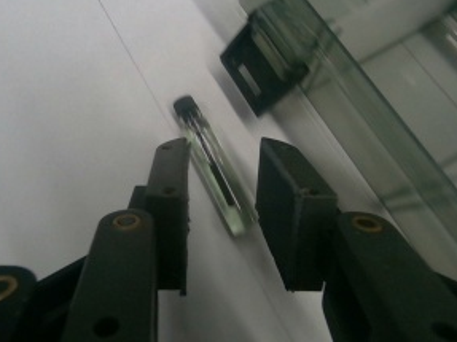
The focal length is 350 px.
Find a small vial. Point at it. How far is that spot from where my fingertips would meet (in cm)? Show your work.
Where the fingertips would meet: pixel (219, 170), depth ~ 11.2 cm
Small vial: pixel (214, 169), depth ~ 12.3 cm
Forward = object depth - fingertip depth = 12.3 - 11.2 = 1.1 cm
Right of the fingertips ~ -0.1 cm
Down from the fingertips ~ 0.0 cm
Straight-line distance = sqrt(forward**2 + right**2 + down**2) = sqrt(1.1**2 + (-0.1)**2 + 0.0**2) = 1.1 cm
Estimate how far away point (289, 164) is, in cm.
8.2
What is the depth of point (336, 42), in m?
0.089
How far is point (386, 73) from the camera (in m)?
0.127
